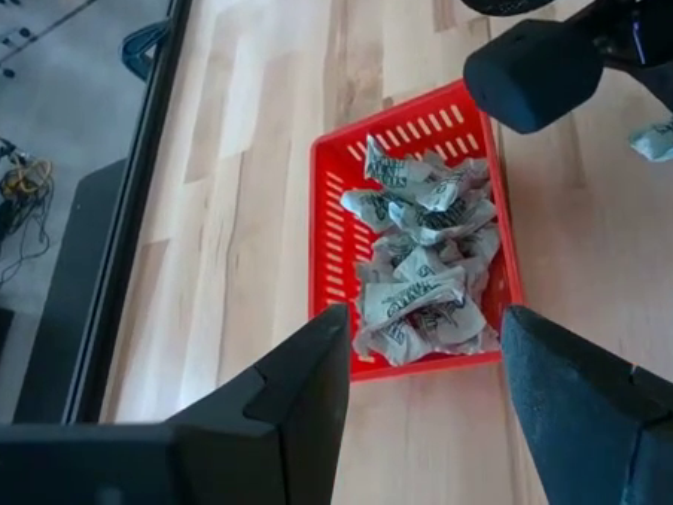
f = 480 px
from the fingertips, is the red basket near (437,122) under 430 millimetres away Yes
